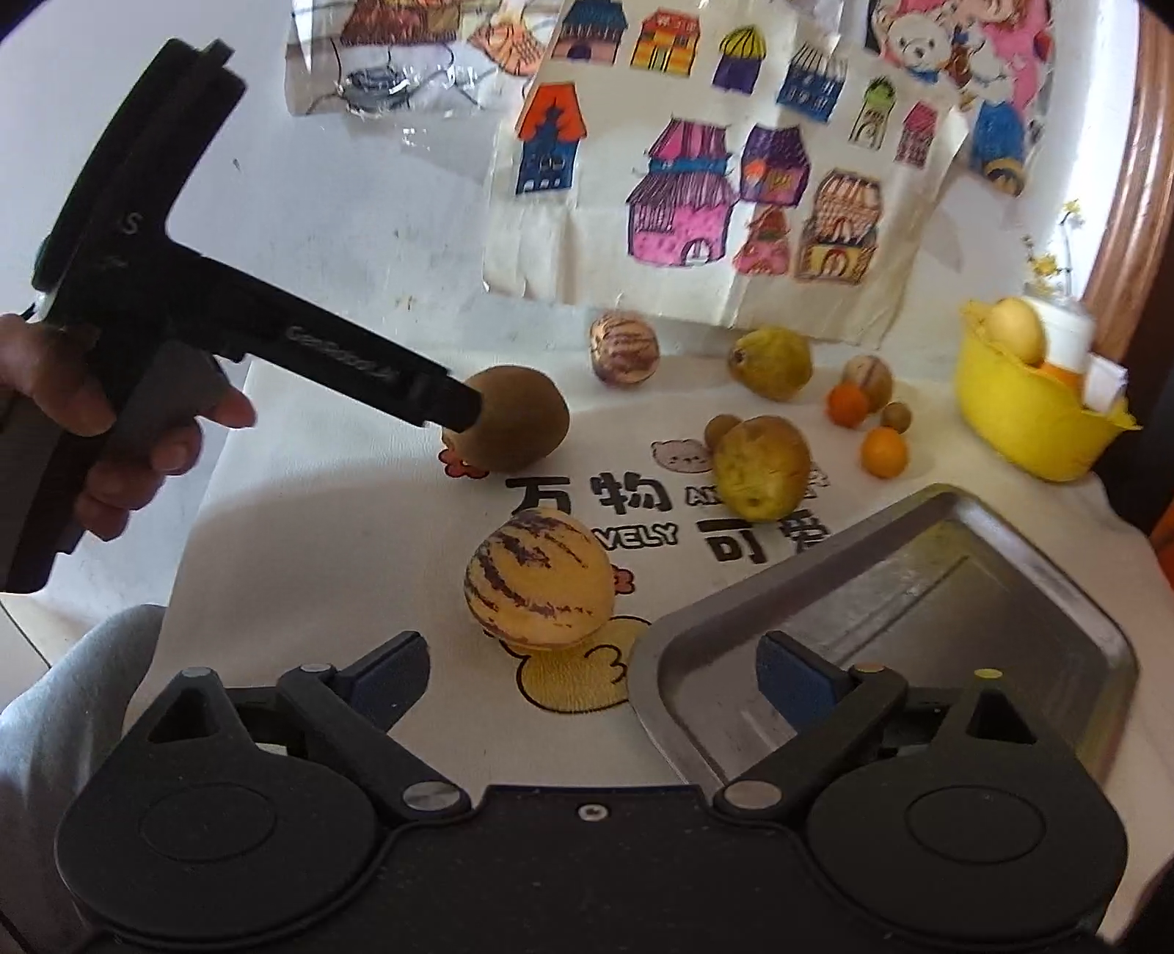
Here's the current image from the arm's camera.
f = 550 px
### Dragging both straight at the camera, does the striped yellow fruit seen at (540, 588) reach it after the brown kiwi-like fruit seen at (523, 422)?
no

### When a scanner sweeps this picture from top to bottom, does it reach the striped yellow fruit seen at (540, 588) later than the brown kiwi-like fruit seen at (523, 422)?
yes

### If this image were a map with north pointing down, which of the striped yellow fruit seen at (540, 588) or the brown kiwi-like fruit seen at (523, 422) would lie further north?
the striped yellow fruit

